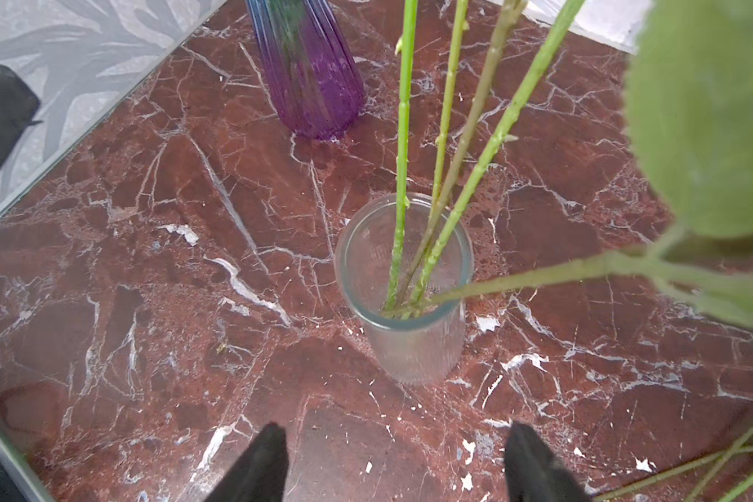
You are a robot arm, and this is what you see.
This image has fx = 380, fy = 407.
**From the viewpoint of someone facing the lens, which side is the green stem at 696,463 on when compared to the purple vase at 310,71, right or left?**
left

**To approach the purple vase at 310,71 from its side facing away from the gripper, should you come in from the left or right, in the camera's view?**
left

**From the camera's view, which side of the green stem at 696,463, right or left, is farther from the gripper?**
right

